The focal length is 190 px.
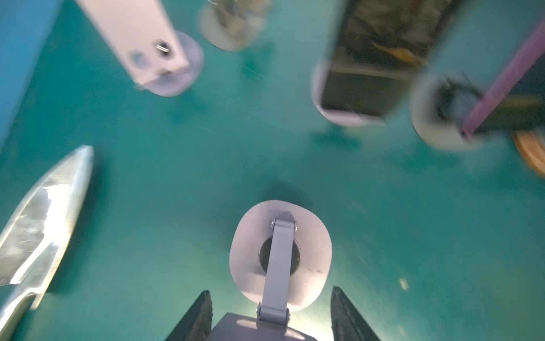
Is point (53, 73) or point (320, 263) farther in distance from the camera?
point (53, 73)

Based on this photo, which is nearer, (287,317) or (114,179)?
(287,317)

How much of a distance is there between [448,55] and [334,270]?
10.13 inches

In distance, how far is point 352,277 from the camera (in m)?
0.18

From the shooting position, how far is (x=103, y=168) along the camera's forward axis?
225mm

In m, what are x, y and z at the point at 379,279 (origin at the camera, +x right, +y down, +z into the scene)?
(0.107, 0.081, 0.183)

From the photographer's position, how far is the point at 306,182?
204 millimetres

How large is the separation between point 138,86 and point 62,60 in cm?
12.0

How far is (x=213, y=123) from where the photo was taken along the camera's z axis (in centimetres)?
22.4

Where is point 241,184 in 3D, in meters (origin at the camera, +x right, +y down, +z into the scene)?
(-0.029, -0.004, 0.209)

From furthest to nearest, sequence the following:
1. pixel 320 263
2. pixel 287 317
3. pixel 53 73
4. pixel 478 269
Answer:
pixel 53 73
pixel 478 269
pixel 320 263
pixel 287 317

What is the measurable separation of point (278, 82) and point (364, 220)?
0.17 metres

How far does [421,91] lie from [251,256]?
0.797ft

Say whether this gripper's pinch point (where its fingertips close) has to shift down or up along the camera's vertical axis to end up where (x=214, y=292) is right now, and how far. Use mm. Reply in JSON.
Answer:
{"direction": "down", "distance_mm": 47}

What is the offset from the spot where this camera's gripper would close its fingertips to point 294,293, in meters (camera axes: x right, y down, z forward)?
(0.021, 0.025, 0.054)

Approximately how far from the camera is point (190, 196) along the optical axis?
211 millimetres

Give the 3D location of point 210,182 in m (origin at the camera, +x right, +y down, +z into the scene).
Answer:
(-0.065, -0.006, 0.212)

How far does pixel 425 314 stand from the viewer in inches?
6.91

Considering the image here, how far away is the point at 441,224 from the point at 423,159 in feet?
0.20

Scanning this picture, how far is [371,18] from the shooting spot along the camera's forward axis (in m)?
0.12

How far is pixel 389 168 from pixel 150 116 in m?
0.28

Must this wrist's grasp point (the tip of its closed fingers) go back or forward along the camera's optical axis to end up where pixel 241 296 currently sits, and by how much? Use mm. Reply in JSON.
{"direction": "forward", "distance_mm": 96}

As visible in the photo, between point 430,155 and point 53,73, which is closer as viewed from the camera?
point 430,155

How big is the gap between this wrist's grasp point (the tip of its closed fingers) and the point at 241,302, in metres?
0.11

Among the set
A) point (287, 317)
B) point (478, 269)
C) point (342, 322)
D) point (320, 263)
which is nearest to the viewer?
point (342, 322)

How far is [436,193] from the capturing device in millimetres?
192

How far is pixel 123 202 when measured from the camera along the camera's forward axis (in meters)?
0.22
